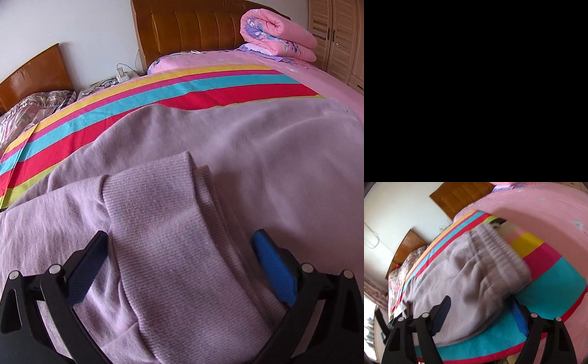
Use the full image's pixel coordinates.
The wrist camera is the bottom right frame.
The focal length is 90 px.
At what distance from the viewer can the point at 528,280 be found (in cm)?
10.5

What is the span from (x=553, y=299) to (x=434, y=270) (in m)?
0.26

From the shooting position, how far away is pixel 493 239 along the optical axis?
0.16 m

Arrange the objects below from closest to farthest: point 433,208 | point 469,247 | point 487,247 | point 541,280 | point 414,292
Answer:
point 541,280, point 487,247, point 469,247, point 414,292, point 433,208

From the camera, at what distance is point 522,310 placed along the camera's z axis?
7.8 cm

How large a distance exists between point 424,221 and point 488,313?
171.0 cm

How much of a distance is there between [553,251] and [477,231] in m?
0.16

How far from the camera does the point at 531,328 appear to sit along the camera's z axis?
2.28 inches

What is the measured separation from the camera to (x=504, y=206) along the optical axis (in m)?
0.50

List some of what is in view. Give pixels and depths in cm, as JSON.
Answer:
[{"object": "pink sheet", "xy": [545, 212], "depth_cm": 27.0}, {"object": "elastic waistband", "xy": [501, 252], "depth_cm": 13.3}]

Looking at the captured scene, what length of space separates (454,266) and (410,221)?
1694 millimetres

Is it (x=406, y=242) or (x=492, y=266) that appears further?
(x=406, y=242)

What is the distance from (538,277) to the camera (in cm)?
11.1

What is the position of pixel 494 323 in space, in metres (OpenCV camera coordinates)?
(0.027, 0.073, 0.118)

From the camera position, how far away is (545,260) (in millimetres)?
115

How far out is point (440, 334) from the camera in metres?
0.14

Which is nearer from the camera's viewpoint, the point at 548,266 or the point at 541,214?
the point at 548,266

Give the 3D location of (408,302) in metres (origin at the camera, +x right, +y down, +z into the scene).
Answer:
(-0.253, 0.109, 0.261)
